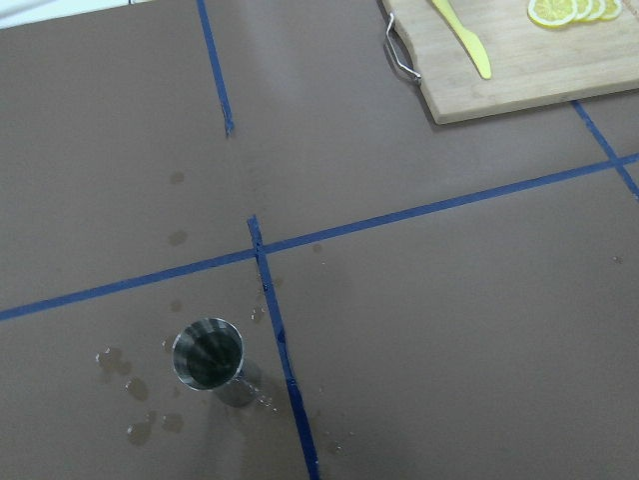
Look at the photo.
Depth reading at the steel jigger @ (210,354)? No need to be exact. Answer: 13 inches
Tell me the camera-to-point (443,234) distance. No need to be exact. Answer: 19 inches
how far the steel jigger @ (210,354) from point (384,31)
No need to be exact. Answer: 18 inches
